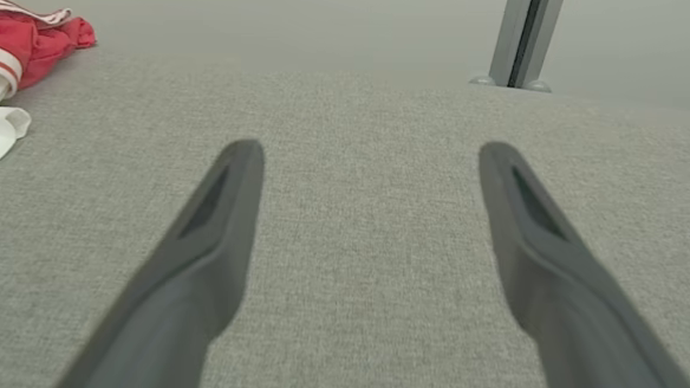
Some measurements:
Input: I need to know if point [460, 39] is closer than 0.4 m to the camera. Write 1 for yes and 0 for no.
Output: 0
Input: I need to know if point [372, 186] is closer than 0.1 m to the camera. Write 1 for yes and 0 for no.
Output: 0
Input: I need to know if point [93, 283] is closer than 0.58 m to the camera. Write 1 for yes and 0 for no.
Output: 1
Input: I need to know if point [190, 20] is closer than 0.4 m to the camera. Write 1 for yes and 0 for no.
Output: 0
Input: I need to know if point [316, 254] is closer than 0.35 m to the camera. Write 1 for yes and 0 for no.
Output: 1
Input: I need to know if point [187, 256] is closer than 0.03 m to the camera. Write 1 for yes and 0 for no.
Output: 0
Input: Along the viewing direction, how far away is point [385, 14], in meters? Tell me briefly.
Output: Close to 0.695 m.
